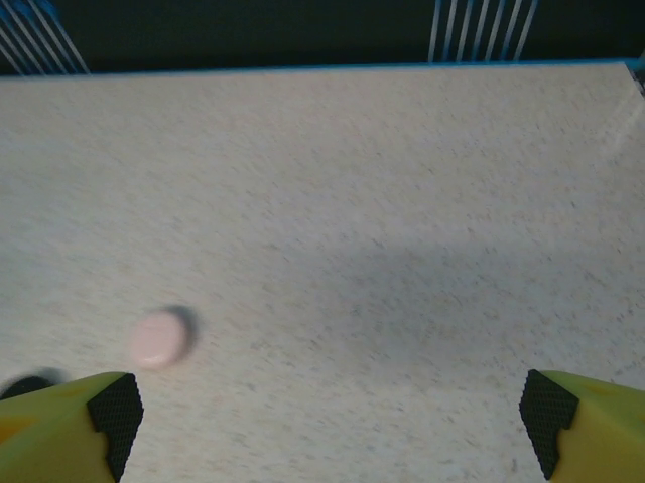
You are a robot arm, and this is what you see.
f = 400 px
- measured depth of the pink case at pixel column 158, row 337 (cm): 31.0
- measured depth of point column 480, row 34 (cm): 49.5
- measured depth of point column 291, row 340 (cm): 32.0
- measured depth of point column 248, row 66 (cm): 56.5
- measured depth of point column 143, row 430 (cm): 29.2
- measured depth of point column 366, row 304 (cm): 33.2
